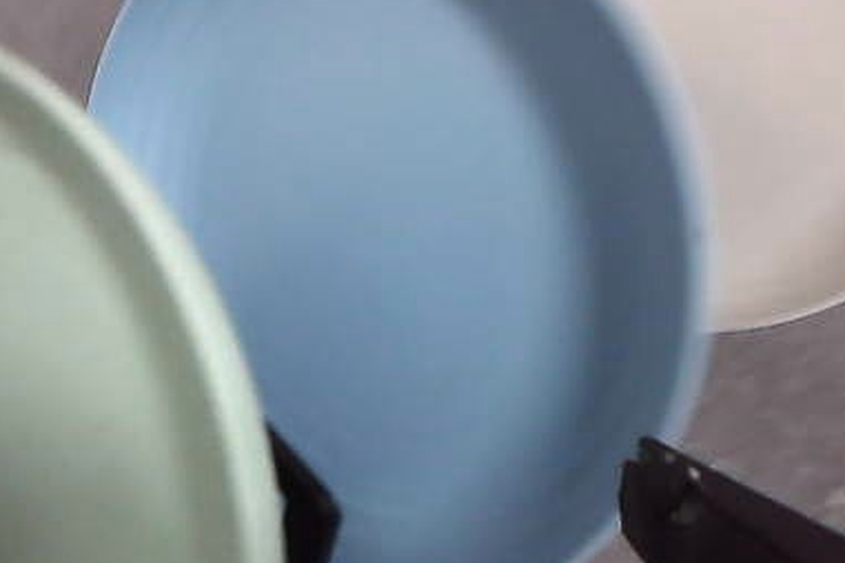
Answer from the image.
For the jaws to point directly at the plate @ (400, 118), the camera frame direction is up.
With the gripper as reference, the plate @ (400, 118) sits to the right.
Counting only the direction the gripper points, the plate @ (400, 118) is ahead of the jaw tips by 6in.
